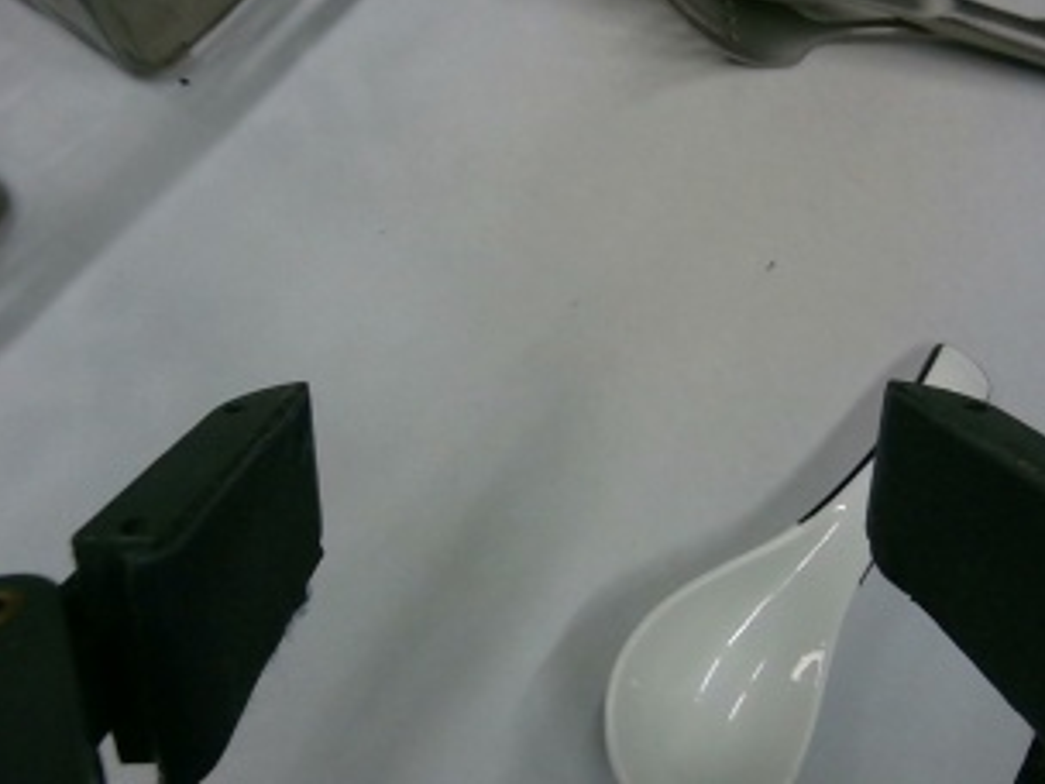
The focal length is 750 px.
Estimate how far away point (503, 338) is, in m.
0.183
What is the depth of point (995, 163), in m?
0.211
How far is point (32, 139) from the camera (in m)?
0.185
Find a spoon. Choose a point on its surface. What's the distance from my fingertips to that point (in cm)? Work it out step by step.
Where the fingertips would meet: at (599, 421), depth ≈ 11.4 cm
Spoon: at (737, 644), depth ≈ 15.9 cm
Forward = object depth - fingertip depth = 15.9 - 11.4 = 4.5 cm
Right of the fingertips ≈ 3.3 cm
Down from the fingertips ≈ 5.1 cm
Total distance = sqrt(forward^2 + right^2 + down^2) = sqrt(4.5^2 + 3.3^2 + 5.1^2) = 7.6 cm
